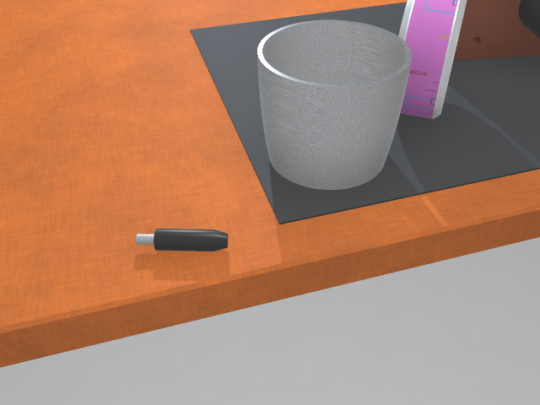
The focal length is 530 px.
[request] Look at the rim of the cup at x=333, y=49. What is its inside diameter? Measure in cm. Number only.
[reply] 8.1
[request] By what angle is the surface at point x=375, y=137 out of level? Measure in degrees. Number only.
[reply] 86
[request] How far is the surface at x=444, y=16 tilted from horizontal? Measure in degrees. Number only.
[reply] 34
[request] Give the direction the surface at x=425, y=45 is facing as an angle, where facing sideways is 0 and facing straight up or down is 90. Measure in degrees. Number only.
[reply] 28
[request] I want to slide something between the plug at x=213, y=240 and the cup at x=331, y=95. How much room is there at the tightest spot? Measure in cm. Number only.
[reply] 6.1
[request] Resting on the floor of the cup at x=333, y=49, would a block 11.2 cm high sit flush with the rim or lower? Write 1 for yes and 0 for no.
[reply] 0
